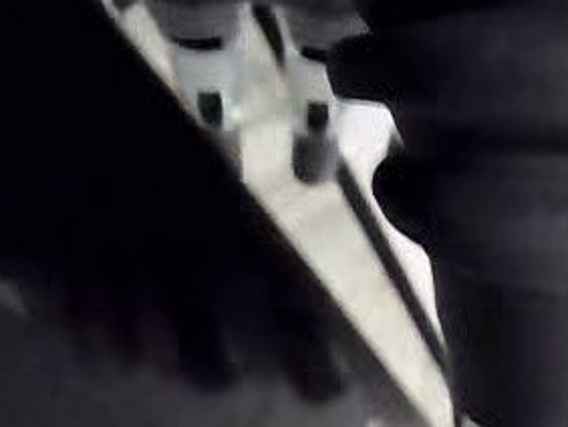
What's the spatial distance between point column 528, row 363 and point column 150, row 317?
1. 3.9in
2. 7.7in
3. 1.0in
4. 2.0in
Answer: 4
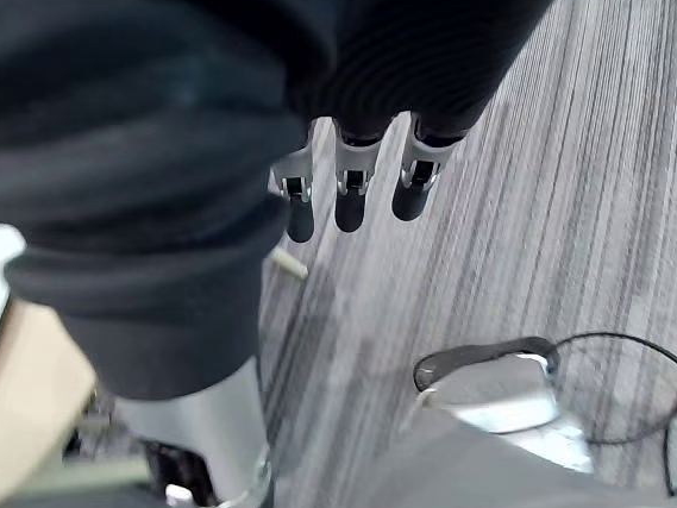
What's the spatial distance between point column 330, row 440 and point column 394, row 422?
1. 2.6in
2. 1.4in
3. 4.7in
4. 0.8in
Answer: 3
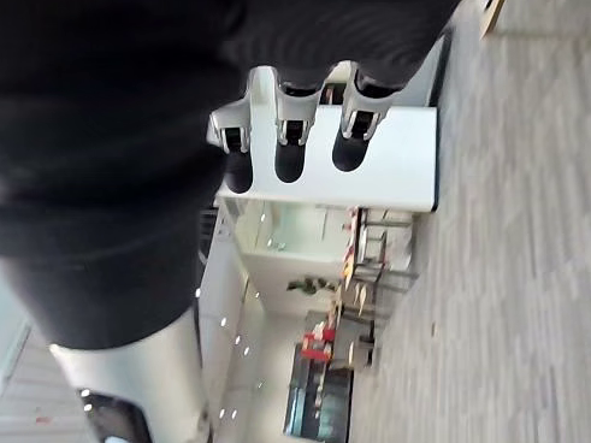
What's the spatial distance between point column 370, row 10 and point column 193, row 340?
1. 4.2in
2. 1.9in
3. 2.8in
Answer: 3
